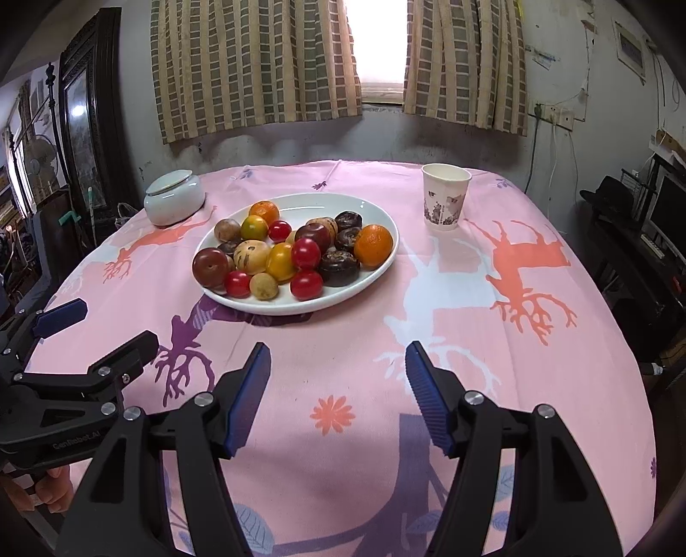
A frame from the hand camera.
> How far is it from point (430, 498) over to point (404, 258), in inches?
10.1 in
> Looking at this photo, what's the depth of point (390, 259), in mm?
260 mm
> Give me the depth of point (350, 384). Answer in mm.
198 mm
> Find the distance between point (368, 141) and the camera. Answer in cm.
92.5 cm
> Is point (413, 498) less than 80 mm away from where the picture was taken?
no
